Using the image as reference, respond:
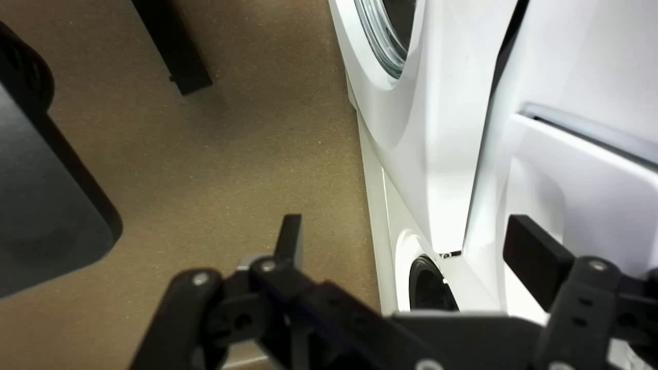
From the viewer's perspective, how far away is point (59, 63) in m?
0.772

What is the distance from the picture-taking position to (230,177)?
0.914 metres

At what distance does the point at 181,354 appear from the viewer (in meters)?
0.080

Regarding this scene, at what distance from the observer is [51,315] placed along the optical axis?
101.4 cm

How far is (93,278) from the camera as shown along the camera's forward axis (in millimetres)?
981

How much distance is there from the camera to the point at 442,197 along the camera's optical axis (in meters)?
0.234

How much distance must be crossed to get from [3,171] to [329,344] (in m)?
0.199

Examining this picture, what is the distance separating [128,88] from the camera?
80.6 centimetres

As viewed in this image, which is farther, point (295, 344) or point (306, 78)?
point (306, 78)

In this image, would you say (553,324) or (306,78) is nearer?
(553,324)

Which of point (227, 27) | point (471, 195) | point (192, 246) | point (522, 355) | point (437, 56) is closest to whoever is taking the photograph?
point (522, 355)

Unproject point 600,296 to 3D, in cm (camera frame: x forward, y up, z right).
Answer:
(9.3, -2.7, 6.6)

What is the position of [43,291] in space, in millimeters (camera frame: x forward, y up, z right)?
(982, -275, -749)

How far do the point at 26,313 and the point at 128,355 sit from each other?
0.930 feet

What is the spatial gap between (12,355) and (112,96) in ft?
2.699

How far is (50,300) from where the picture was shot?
39.13 inches

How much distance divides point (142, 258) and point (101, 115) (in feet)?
1.225

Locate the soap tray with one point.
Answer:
(606, 201)
